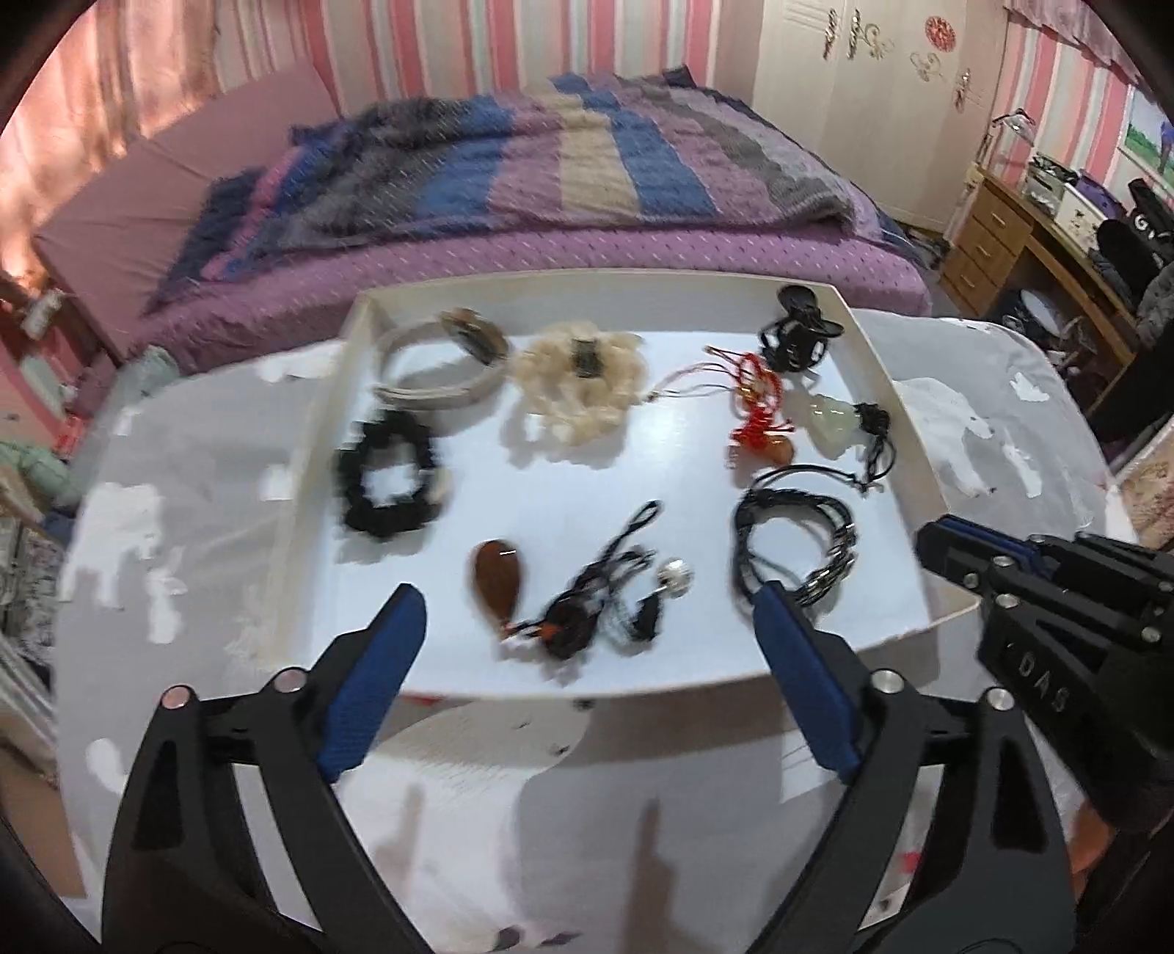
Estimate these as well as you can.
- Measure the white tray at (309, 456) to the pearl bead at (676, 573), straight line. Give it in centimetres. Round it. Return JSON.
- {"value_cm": 18}
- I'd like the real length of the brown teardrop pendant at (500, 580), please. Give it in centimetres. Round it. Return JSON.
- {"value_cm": 4}
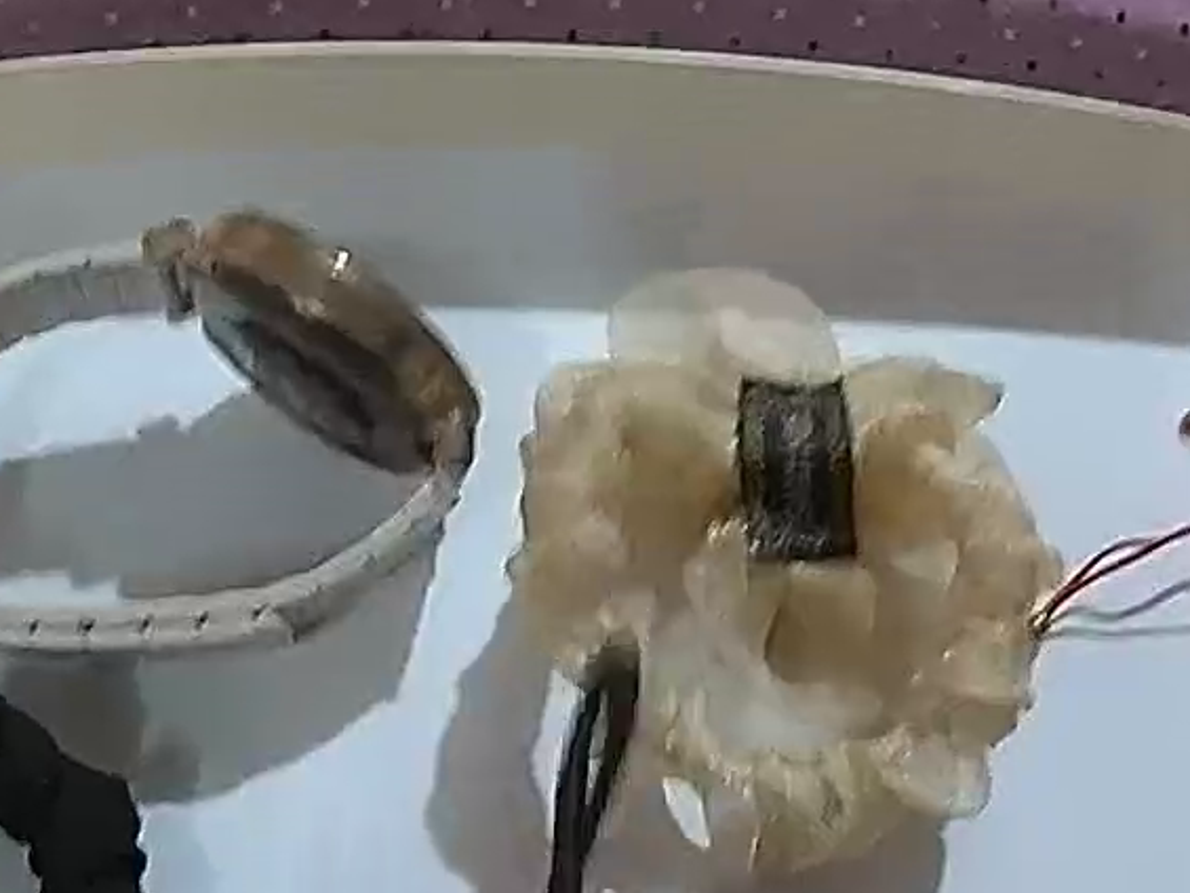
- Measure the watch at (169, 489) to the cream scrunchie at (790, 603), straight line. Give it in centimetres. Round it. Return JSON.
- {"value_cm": 9}
